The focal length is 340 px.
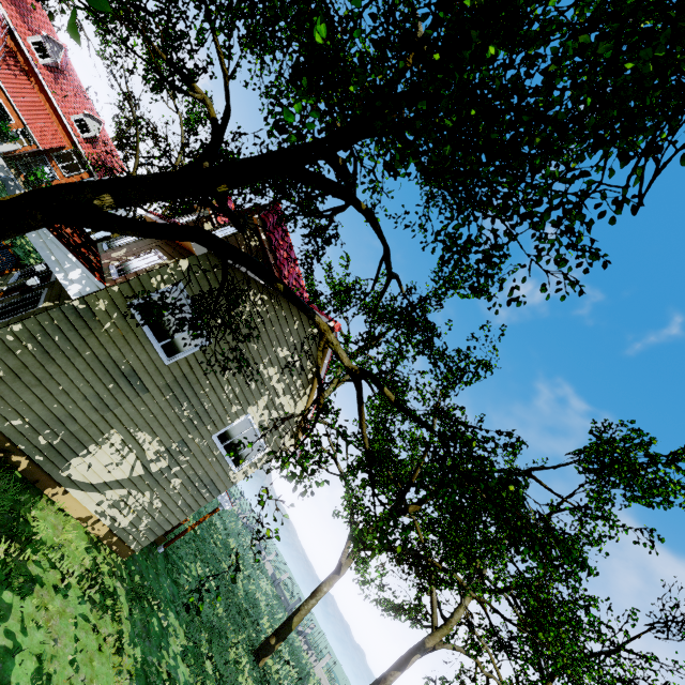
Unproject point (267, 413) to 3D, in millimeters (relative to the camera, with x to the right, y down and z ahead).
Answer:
(-2702, 2549, 12266)

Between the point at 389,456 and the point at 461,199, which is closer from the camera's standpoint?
the point at 461,199

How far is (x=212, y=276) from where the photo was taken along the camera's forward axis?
954 cm

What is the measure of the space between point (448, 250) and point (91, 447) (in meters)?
10.3

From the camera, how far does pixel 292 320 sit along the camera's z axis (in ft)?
37.8

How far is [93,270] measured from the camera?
329 inches

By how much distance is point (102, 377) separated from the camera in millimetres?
8844

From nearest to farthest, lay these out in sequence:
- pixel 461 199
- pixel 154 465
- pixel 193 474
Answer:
pixel 461 199, pixel 154 465, pixel 193 474

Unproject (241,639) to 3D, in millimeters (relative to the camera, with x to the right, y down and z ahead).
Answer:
(-5219, 15325, 17672)

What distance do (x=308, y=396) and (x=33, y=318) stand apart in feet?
27.0

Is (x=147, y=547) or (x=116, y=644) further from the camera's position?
(x=147, y=547)

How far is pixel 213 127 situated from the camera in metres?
6.50

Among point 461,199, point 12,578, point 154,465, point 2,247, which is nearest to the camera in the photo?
point 461,199

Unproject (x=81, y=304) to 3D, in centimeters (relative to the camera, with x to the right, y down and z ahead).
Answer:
(-614, -90, 807)

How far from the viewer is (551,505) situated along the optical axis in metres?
17.9

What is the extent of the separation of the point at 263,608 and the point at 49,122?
158 ft

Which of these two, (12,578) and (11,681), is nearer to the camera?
(11,681)

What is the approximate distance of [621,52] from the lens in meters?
4.30

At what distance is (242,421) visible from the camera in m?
11.8

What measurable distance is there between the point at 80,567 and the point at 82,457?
271 centimetres

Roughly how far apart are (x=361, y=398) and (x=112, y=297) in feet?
22.7

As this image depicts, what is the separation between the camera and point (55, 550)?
8.19 meters

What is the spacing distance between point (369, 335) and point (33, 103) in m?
41.9
